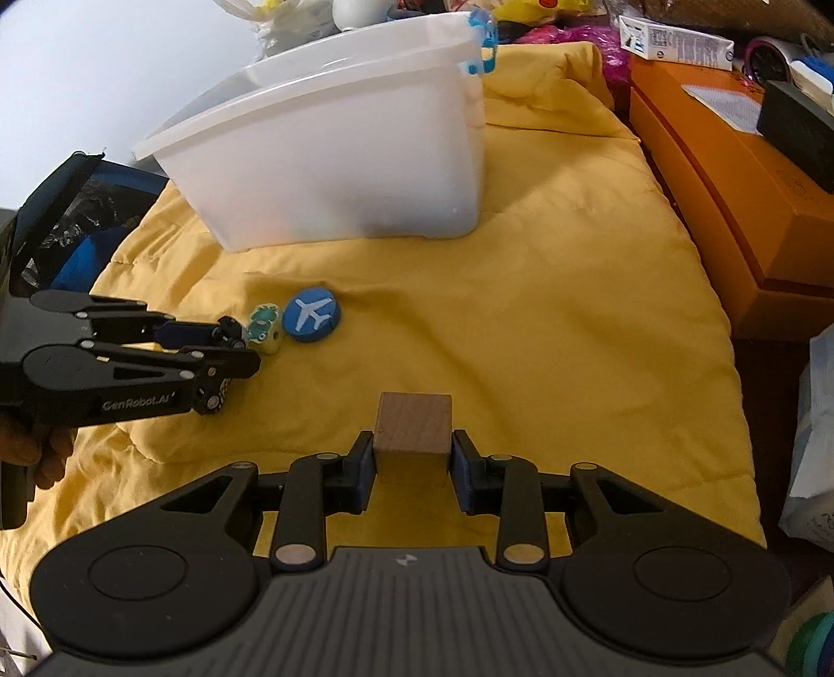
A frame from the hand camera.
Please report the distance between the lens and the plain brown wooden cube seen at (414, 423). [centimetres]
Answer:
13.2 centimetres
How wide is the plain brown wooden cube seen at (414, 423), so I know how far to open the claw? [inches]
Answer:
1.0 inches
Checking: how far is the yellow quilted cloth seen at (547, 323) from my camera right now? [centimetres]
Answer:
20.3 centimetres
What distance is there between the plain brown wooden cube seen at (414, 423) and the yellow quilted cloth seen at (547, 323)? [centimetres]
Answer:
10.9 centimetres
